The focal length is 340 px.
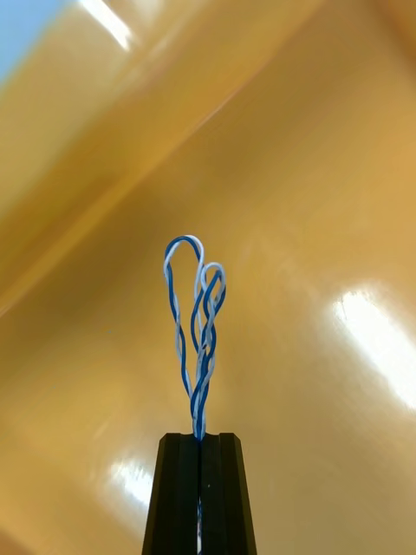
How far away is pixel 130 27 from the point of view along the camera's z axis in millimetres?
113

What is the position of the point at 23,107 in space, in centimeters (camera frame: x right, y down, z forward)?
(-6.2, -6.0, 11.9)

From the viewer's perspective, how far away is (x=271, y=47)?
0.371 feet

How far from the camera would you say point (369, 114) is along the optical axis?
0.387 ft

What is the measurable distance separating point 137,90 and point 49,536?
0.21m

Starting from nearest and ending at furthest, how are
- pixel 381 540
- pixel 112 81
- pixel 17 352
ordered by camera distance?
pixel 112 81 → pixel 17 352 → pixel 381 540

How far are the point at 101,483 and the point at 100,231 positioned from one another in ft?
0.39

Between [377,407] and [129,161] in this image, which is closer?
[129,161]

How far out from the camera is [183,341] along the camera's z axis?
14.1 centimetres

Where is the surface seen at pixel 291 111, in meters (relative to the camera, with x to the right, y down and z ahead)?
(0.032, -0.058, 0.118)

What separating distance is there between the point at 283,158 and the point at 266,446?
0.12 metres

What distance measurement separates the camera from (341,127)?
0.12 m

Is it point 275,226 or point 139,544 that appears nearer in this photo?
point 275,226

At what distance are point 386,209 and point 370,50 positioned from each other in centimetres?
5.4

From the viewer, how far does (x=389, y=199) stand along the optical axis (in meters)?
0.12

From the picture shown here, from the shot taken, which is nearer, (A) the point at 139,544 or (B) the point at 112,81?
(B) the point at 112,81

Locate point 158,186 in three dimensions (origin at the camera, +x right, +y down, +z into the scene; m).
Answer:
(-0.016, -0.033, 0.125)

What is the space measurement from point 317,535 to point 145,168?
0.613ft

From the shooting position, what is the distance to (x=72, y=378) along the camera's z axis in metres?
0.15

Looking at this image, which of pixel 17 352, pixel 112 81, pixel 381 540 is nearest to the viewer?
pixel 112 81

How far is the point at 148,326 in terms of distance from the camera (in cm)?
13.9

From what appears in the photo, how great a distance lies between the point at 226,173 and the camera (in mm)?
124

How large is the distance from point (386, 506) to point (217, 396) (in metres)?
0.10
